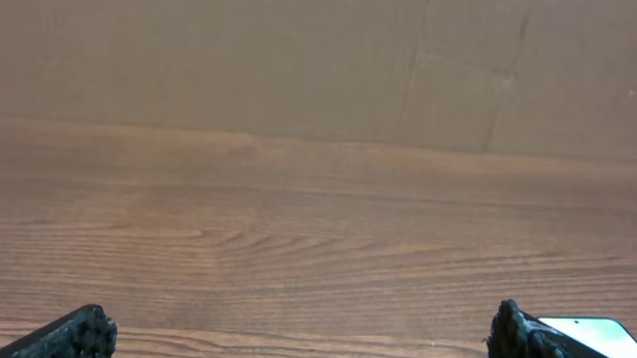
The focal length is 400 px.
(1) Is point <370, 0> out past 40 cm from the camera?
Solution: Yes
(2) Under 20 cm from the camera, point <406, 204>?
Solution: No
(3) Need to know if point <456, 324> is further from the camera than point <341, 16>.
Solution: No
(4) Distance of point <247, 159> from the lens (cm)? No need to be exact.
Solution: 54
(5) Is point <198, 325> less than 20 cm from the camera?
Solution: No
